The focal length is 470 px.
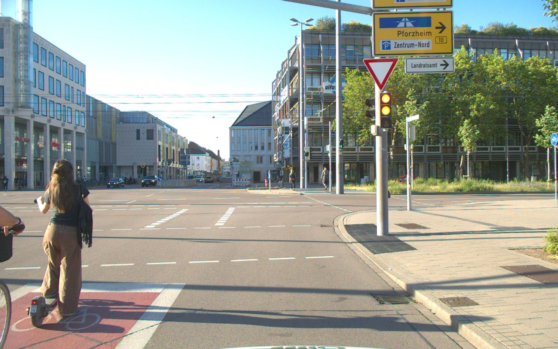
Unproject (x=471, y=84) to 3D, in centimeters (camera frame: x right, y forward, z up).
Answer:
(2475, 6186, 1093)

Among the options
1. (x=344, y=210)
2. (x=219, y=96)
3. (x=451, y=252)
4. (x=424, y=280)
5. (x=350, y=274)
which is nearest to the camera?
(x=424, y=280)

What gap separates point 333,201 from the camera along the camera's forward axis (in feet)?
77.8

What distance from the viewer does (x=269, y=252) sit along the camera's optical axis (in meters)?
8.94

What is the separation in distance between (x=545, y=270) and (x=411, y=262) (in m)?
1.99

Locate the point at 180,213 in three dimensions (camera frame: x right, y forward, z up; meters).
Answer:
(-3.82, 17.45, -1.48)

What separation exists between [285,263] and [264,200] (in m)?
16.1

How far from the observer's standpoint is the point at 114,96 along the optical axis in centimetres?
3304

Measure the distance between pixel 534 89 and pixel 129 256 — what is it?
6769cm

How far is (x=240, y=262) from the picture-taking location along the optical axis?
7947mm

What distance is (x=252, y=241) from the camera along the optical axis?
10275 millimetres

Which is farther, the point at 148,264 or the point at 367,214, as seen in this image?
the point at 367,214

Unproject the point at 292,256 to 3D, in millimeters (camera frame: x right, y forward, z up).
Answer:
(162, 8520, -1471)

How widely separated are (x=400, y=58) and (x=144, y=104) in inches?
1125

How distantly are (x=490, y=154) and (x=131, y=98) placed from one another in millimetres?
54521

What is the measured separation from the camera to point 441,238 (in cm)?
1034

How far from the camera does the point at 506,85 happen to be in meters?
56.0

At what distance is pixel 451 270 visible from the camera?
7.16 m

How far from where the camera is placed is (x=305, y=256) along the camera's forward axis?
8.46 m

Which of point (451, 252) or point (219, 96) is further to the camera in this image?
point (219, 96)

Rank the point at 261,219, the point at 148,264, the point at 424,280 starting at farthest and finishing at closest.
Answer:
1. the point at 261,219
2. the point at 148,264
3. the point at 424,280

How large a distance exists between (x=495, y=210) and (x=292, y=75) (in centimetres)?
5774

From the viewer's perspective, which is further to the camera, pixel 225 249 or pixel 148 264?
pixel 225 249
